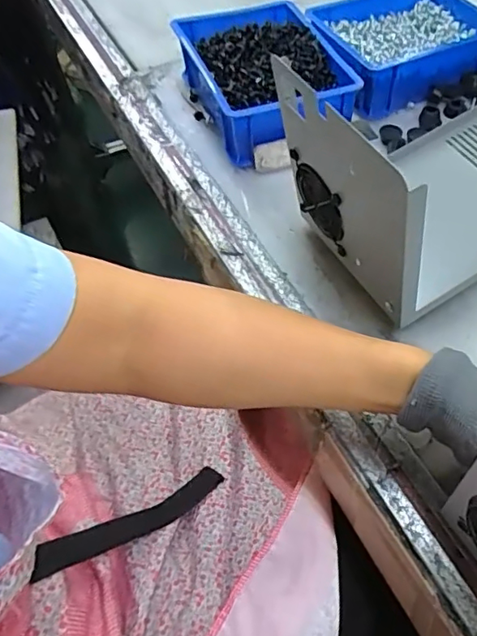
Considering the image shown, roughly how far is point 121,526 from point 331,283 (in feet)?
0.85

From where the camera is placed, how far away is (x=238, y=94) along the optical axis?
55.6cm

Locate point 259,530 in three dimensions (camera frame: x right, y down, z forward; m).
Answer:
(0.022, 0.185, 0.472)

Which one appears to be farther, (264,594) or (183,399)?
(264,594)

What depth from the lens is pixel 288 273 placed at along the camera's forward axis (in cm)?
48.6

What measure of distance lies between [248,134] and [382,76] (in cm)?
16.1

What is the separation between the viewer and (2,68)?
1.10 m

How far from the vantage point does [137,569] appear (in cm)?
43.3

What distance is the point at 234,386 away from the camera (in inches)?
13.39

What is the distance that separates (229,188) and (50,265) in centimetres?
28.7

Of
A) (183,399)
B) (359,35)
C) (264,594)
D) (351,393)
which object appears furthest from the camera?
(359,35)

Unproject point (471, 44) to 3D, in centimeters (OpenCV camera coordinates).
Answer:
(25.8, -30.0, 57.6)

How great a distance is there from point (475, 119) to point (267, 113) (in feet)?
0.69

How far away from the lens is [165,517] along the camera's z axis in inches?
18.37

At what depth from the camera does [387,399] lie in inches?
12.49

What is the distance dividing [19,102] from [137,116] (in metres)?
0.62

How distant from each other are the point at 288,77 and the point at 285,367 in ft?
0.65

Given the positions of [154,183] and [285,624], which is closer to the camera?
[285,624]

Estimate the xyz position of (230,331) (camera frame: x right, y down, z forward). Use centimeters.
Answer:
(-0.2, 0.9, 33.5)

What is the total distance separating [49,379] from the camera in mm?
344

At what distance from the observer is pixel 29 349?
1.004ft

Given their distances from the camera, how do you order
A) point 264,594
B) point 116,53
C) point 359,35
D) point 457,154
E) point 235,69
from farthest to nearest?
1. point 116,53
2. point 359,35
3. point 235,69
4. point 457,154
5. point 264,594

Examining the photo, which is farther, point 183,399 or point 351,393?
point 183,399
